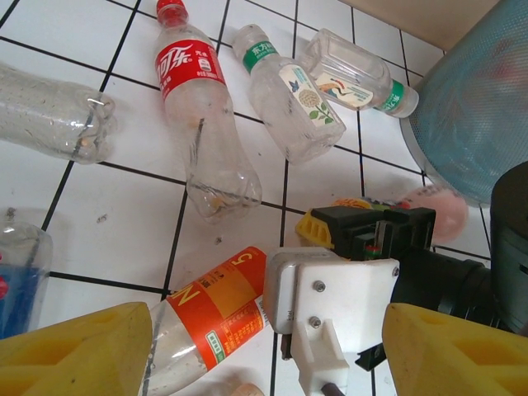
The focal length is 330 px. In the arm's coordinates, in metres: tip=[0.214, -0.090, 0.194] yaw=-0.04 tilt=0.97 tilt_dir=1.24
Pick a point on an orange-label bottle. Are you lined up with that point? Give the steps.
Orange-label bottle: at (219, 309)
Spot straight below the gripper: (184, 338)
Gap right in the picture ≈ 0.020 m
Gap up in the picture ≈ 0.019 m
Picture right, in the arm's axes = (cos(yaw), sin(yaw)) = (cos(-0.04), sin(-0.04)) = (0.999, -0.040)
Picture up, in the arm's axes = (-sin(yaw), cos(yaw)) = (0.040, 0.999)
Move = gap right * picture right + gap up * picture up = 0.020 * (0.999, -0.040) + 0.019 * (0.040, 0.999) = (0.021, 0.018) m
New position = tip + move = (0.214, -0.090) + (0.021, 0.018) = (0.235, -0.072) m
Length of the move = sqrt(0.021^2 + 0.018^2) = 0.028 m
Lined up (within 0.02 m)? 0.028 >= 0.02, so no
